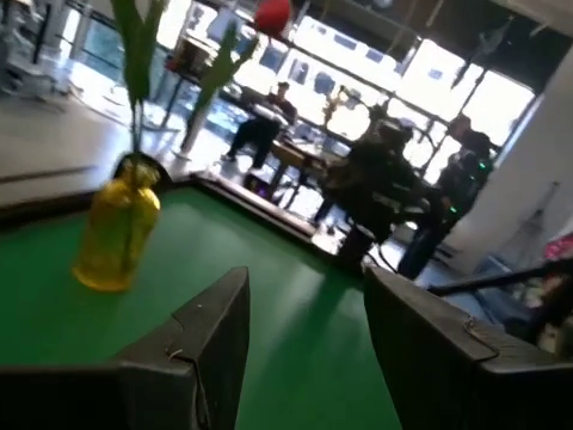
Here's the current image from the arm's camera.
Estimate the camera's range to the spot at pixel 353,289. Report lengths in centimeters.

Roughly 71.2 cm.

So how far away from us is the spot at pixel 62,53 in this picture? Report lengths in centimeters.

Roughly 440.1 cm.

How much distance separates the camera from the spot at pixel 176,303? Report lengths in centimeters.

Roughly 42.3 cm.

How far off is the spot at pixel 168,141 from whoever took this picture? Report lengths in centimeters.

Roughly 420.3 cm.

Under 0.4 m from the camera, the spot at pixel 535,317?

No.

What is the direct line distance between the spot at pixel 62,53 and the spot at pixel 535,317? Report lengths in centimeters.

Roughly 522.3 cm.

